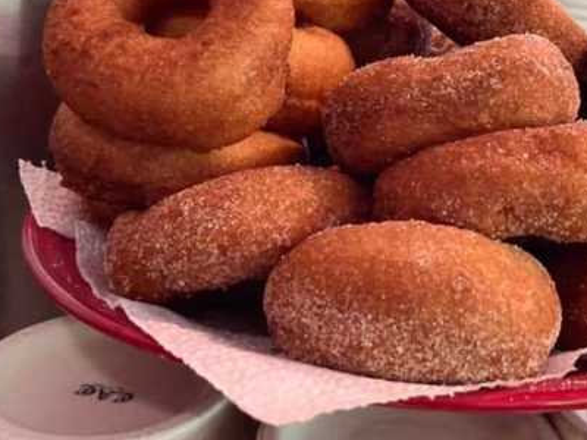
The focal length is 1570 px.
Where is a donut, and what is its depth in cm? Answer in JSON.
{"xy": [413, 304], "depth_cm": 42.9}
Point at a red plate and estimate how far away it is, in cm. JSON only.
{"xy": [527, 396], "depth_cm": 42.3}
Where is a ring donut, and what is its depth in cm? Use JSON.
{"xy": [533, 185], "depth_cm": 44.9}
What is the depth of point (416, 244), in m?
0.439
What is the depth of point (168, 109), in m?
0.487
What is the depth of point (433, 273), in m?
0.432
